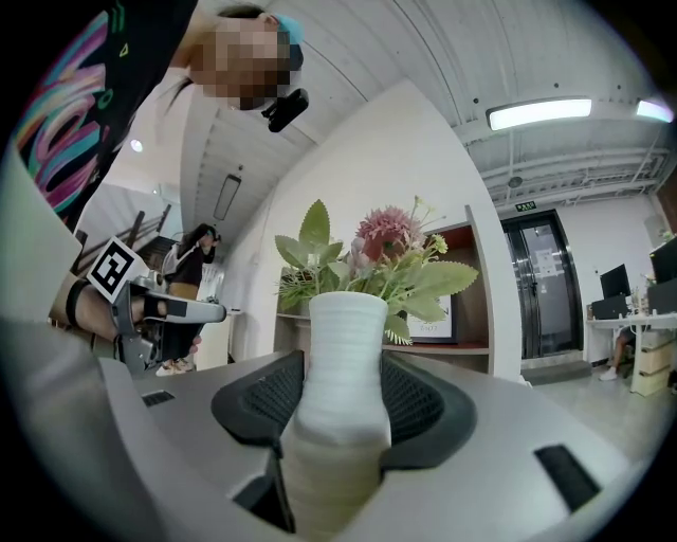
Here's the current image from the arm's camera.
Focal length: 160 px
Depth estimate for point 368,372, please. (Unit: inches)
Looks like 3.7 in.

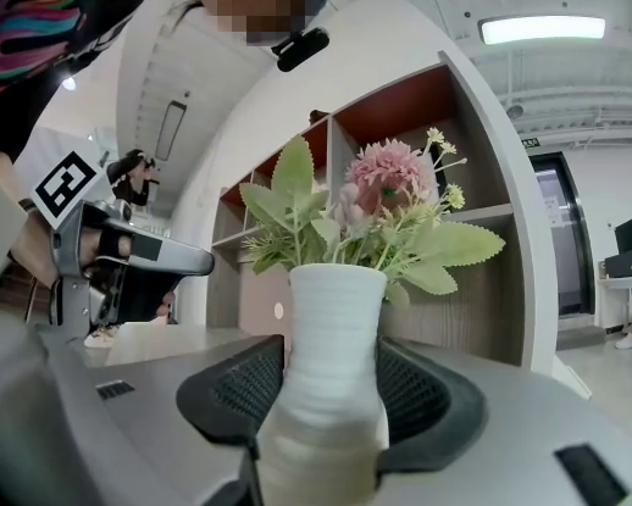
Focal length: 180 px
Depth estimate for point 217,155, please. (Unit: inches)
Looks like 69.6 in.

